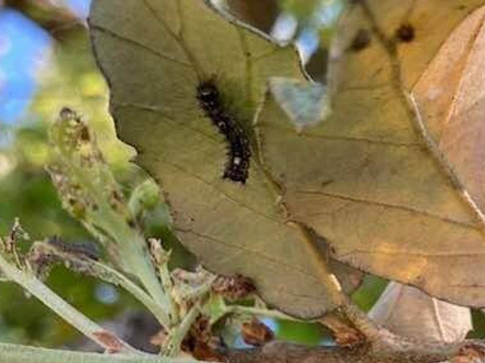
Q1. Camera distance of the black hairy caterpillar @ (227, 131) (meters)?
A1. 0.258 meters from the camera.

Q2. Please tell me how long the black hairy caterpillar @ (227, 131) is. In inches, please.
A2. I'd guess 0.6 inches.

